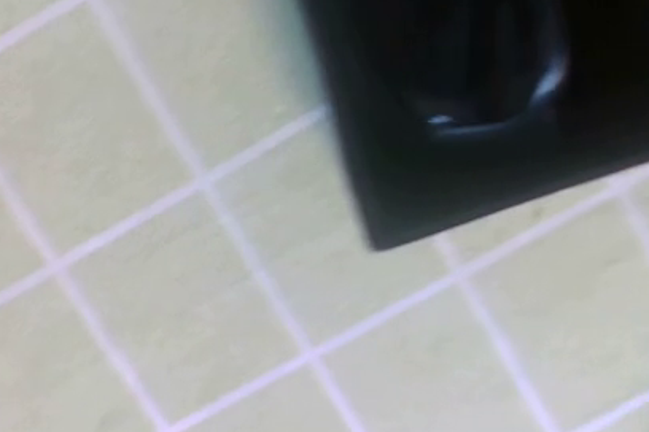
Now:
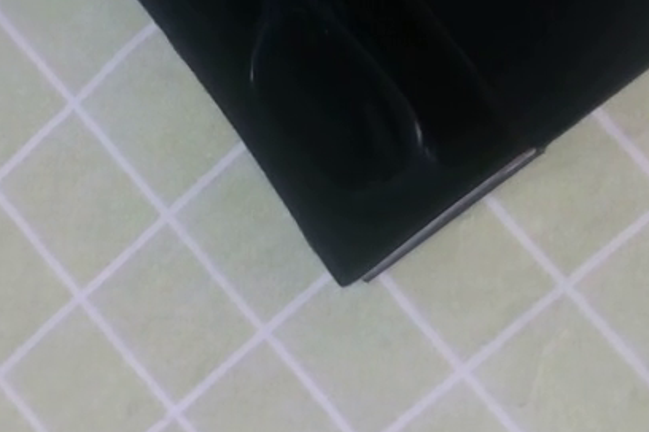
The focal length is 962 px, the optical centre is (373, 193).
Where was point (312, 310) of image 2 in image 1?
[382, 342]
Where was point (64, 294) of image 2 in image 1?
[32, 259]
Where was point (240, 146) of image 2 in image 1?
[327, 109]
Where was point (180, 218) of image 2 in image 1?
[221, 188]
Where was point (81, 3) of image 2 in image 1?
out of view
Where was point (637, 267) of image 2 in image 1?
out of view
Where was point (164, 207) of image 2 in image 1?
[201, 169]
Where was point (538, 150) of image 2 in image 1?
moved
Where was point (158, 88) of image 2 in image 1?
out of view
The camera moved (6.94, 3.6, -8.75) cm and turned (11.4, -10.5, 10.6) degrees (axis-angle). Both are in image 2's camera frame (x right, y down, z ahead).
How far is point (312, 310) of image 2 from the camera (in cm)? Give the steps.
Match in image 1: (382, 342)
Lens distortion: small
With the camera's turn undone = (382, 342) rotated by (-11.4, 10.5, -10.6) degrees = (614, 530)
Parallax in x = 614 - 312 = 302 px
Pixels from centre = 614 - 373 = 241 px
Depth = (focal length * move right - pixels from centre * move ahead) / parallax = (962 * 6.94 - 241 * (-8.75)) / 302 = (6676.28 - (-2108.75)) / 302 = 8785.03 / 302 = 29.1 cm
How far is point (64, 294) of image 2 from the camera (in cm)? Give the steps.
Match in image 1: (32, 259)
Lens distortion: small
With the camera's turn undone = (32, 259) rotated by (-11.4, 10.5, -10.6) degrees = (246, 495)
Parallax in y = 495 - 294 = 201 px
Pixels from centre = 495 - 193 = 302 px
Depth = (focal length * move down - pixels from centre * move ahead) / parallax = (962 * 3.6 - 302 * (-8.75)) / 201 = (3463.2 - (-2642.5)) / 201 = 6105.7 / 201 = 30.4 cm
